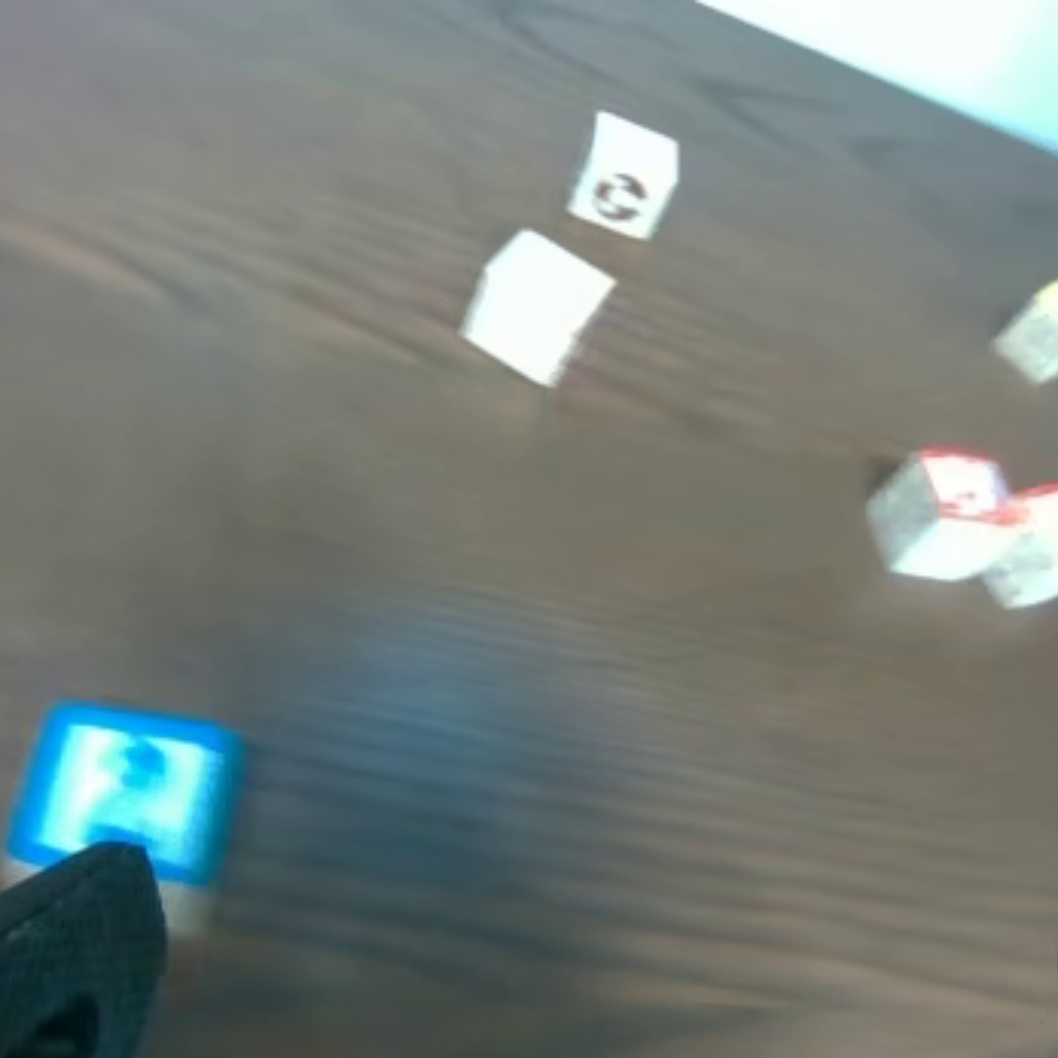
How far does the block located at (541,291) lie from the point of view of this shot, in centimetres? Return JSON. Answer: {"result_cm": 29.8}
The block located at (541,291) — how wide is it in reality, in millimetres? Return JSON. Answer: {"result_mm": 34}
